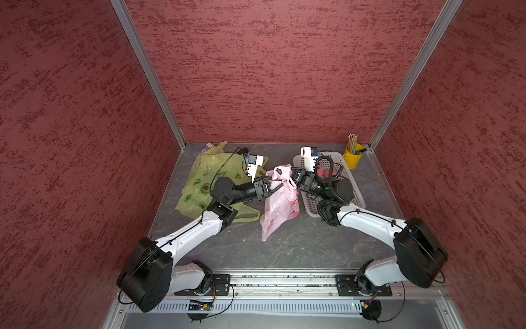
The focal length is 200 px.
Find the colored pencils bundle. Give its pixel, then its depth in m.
(352, 138), 1.022 m
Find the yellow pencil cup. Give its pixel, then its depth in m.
(353, 161), 1.084 m
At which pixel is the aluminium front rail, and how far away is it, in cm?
(253, 285), 76.9 cm
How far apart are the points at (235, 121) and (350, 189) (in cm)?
77.3
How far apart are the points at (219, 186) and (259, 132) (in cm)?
67.0
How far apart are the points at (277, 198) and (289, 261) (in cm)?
34.4
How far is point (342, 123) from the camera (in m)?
1.13
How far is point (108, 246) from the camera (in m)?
0.70
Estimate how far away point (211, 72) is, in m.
0.92
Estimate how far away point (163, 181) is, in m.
1.06
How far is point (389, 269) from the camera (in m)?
0.54
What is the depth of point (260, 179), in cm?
61.1
